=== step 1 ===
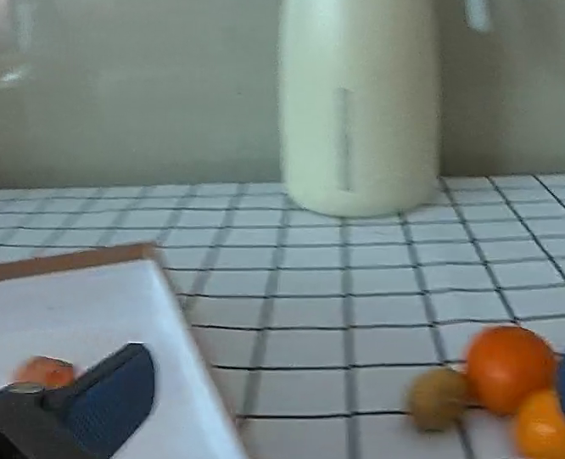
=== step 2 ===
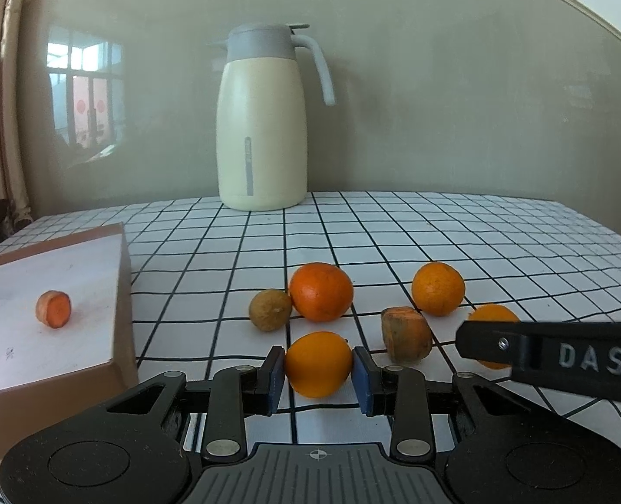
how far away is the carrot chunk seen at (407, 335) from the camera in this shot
Depth: 6.3 in.

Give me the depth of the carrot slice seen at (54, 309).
I'd estimate 7.3 in.

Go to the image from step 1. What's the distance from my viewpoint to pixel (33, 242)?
19.5 in.

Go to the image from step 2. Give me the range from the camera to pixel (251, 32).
Its depth is about 14.2 in.

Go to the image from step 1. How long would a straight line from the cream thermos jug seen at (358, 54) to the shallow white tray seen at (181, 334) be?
~11.0 in

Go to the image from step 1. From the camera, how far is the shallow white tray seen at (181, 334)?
Roughly 10.9 in.

